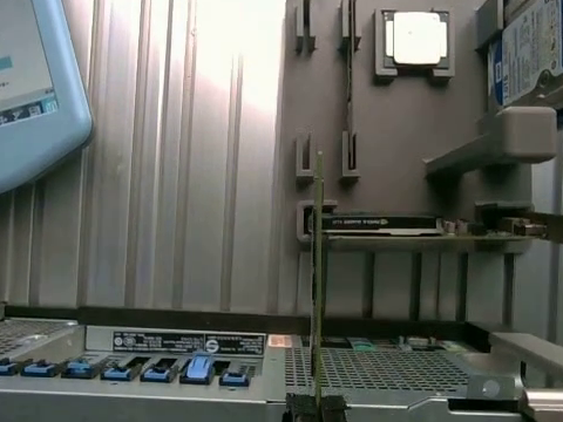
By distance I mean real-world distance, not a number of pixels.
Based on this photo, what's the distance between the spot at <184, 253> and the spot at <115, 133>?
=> 0.117 metres
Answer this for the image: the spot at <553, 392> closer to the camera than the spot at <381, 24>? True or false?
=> True
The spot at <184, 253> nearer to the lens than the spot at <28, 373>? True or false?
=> False
